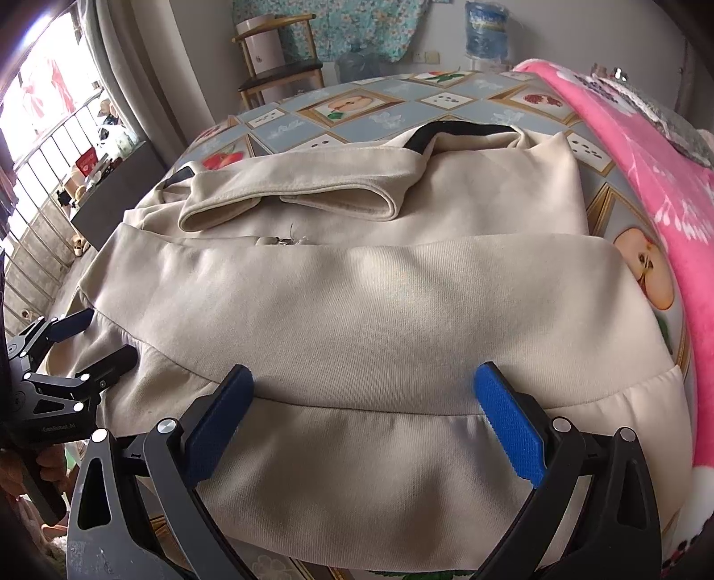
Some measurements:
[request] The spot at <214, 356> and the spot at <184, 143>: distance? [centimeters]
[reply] 178.9
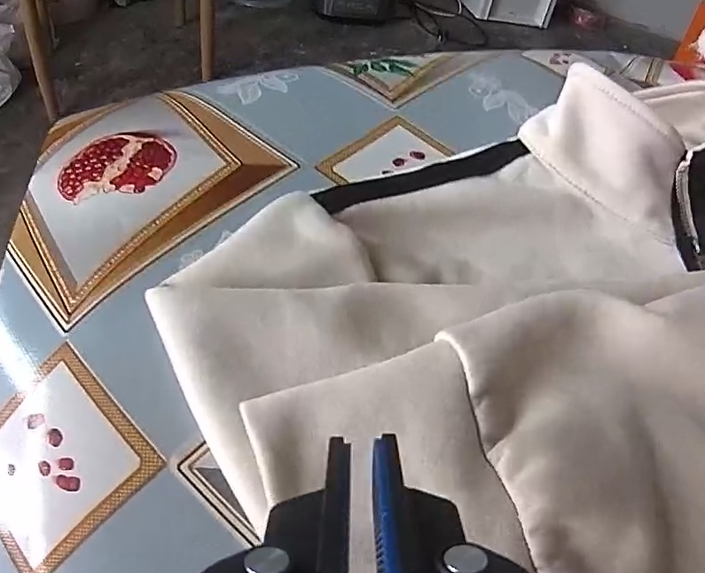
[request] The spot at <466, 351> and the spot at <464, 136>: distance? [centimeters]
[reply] 15.8
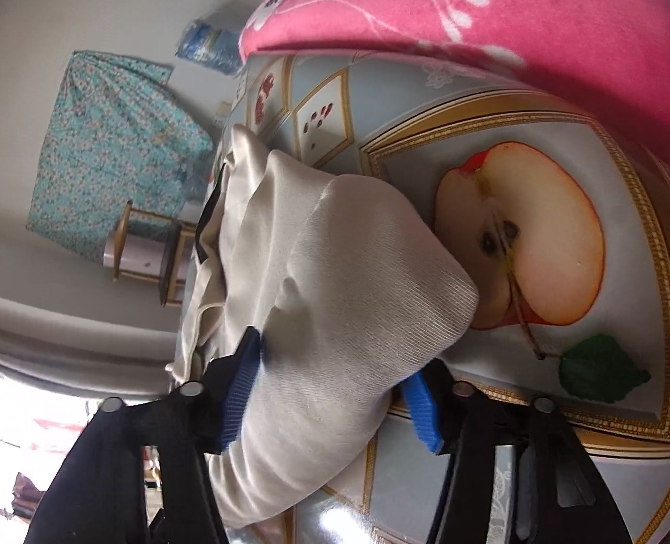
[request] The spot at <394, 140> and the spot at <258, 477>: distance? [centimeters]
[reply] 18.2
